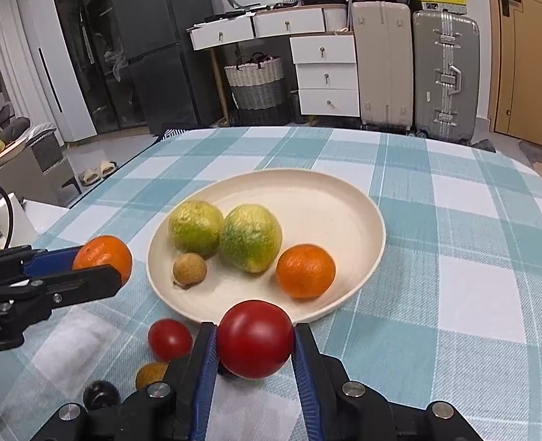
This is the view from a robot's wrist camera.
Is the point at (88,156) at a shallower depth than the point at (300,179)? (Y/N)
N

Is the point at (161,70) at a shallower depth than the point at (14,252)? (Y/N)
N

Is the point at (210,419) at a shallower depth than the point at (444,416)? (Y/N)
N

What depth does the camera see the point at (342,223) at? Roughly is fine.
0.28 m

